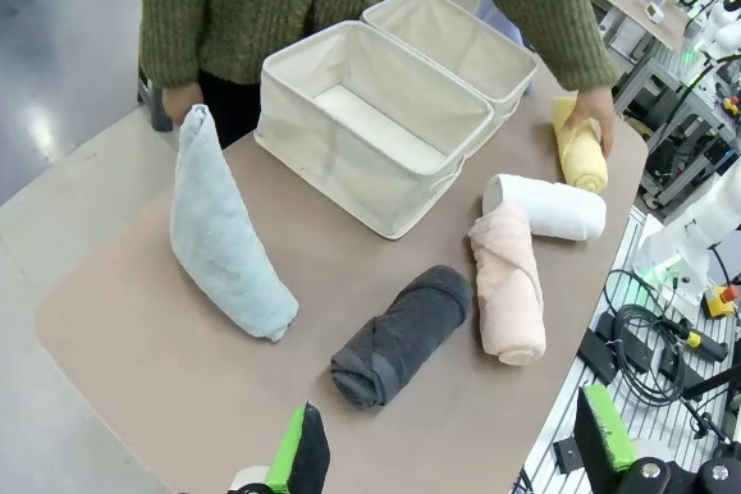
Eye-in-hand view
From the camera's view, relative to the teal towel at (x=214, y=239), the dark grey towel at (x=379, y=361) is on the right.
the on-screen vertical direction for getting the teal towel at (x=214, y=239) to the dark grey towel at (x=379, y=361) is down
